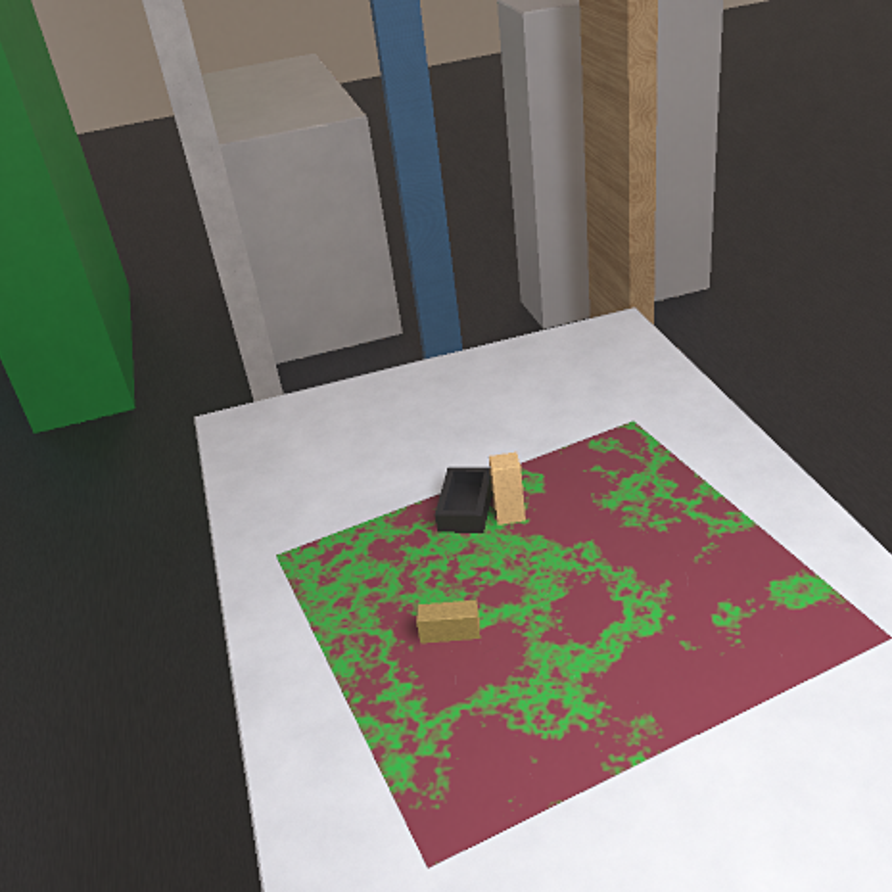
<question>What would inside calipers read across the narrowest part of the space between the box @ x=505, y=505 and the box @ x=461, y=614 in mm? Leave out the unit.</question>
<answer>127</answer>
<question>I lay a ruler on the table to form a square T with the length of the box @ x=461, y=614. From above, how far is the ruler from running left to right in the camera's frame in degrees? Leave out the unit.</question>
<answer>85</answer>
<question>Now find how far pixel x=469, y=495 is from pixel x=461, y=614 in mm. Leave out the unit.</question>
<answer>184</answer>
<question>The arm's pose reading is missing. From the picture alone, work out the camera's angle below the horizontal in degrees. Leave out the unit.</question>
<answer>35</answer>
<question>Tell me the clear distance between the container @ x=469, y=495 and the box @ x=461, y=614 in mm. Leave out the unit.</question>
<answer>116</answer>
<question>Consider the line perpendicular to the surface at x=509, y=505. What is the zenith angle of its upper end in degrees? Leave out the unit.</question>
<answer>90</answer>
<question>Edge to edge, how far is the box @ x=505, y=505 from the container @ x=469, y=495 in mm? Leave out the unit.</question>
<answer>6</answer>
